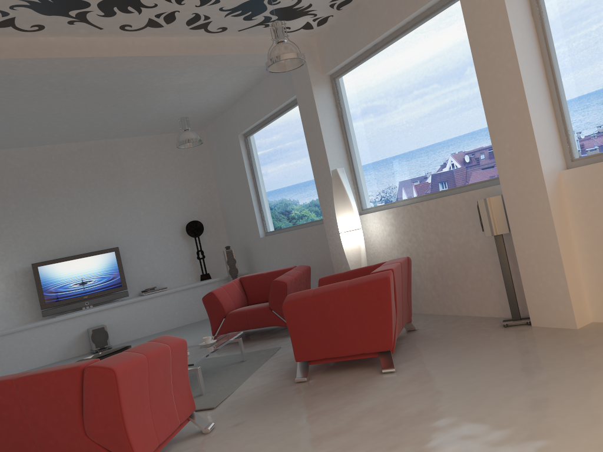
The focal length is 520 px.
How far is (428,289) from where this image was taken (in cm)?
558

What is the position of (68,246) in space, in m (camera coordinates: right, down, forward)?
(-3.94, 0.35, 8.83)

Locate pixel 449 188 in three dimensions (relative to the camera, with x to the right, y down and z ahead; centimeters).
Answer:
(149, -38, 524)

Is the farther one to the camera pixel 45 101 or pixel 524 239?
pixel 45 101

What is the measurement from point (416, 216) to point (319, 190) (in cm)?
157

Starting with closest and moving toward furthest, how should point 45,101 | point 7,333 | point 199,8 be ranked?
1. point 199,8
2. point 45,101
3. point 7,333

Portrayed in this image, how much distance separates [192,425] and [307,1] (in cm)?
423

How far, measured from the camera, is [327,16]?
595 cm

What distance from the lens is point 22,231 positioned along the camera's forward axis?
8.52 m

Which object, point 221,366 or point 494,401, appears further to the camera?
point 221,366

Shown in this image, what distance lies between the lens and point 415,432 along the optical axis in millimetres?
2772

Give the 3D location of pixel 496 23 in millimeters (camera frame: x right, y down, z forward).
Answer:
(1524, -1579, 4076)

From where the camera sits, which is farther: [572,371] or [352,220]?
[352,220]

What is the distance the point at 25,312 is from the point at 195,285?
2.73m

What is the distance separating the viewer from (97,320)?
8366mm

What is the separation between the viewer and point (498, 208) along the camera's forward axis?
4387 mm

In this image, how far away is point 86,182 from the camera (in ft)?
29.8

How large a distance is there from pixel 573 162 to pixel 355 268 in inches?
102

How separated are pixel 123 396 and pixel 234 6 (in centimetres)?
395

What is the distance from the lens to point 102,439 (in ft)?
9.07

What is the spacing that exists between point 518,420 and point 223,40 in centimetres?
490

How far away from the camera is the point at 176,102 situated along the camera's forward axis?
799cm

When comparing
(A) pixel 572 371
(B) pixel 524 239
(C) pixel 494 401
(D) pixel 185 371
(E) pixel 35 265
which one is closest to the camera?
(C) pixel 494 401
